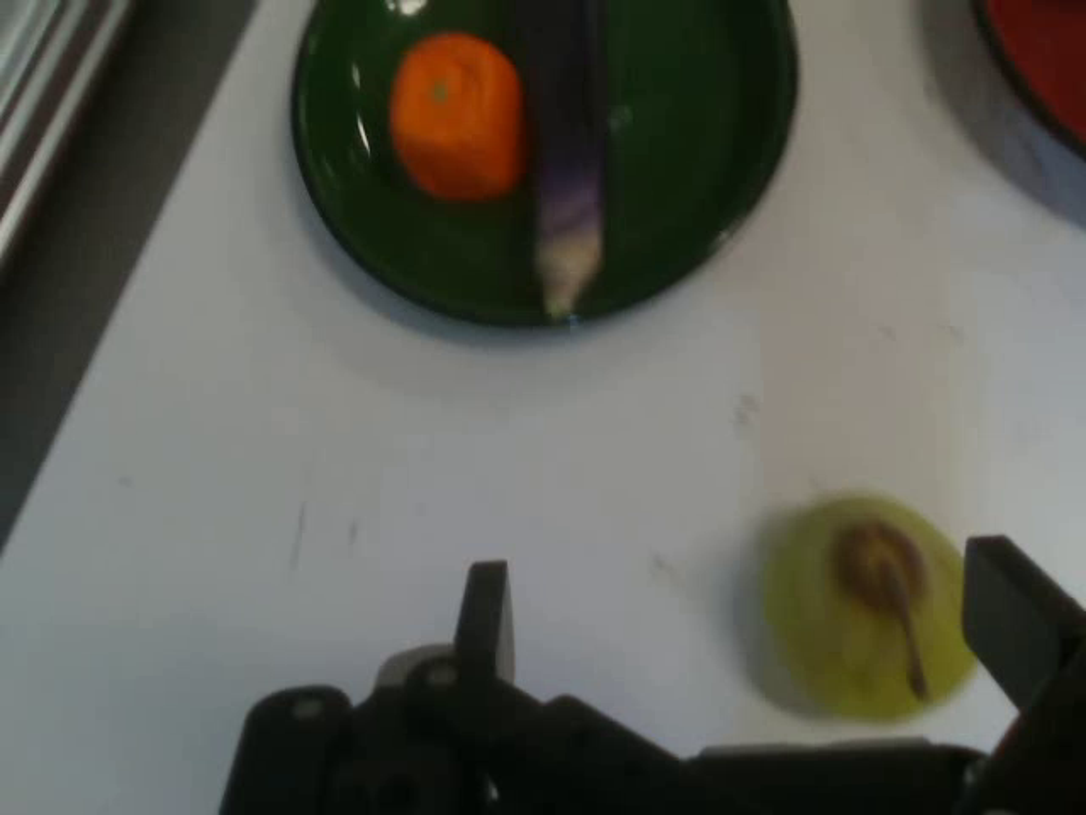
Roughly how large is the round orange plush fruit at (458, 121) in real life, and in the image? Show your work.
True span ≈ 6.8 cm
Edges: (458, 34), (458, 199)
Apparent span = 199 − 34 = 165 px
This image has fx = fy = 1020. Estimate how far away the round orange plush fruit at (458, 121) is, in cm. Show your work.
Distance from the camera = focal length × true span / apparent span = 1020 × 6.8 / 165 = 42.0 cm
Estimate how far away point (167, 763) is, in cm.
42.9
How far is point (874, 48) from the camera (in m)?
0.461
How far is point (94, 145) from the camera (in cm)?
66.8
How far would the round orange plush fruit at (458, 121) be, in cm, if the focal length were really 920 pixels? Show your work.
Distance from the camera = focal length × true span / apparent span = 920 × 6.8 / 165 = 37.9 cm
